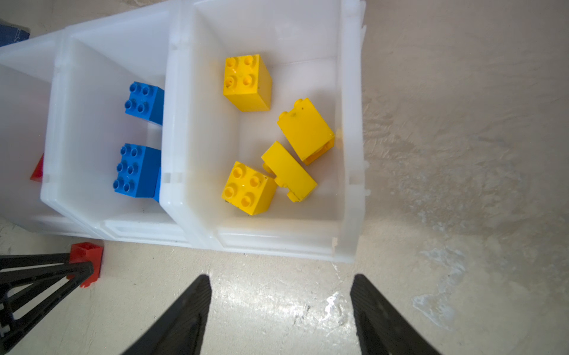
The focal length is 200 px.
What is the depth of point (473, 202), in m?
0.158
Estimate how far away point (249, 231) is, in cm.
15.4
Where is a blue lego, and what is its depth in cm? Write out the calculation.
Location: (145, 104)
Edge pixels: (142, 118), (151, 85)
Apparent span = √((151 − 142)² + (118 − 85)²) = 34 px
Actual span ≈ 3.1 cm
Depth = focal length × actual span ÷ apparent span = 200 × 3.1 ÷ 34 = 18.2 cm
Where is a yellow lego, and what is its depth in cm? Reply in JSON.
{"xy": [247, 82], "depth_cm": 16.7}
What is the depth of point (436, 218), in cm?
16.3
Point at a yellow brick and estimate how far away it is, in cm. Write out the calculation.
Location: (249, 189)
Edge pixels: (240, 208), (258, 172)
Apparent span = √((258 − 240)² + (208 − 172)²) = 40 px
Actual span ≈ 3.1 cm
Depth = focal length × actual span ÷ apparent span = 200 × 3.1 ÷ 40 = 15.5 cm
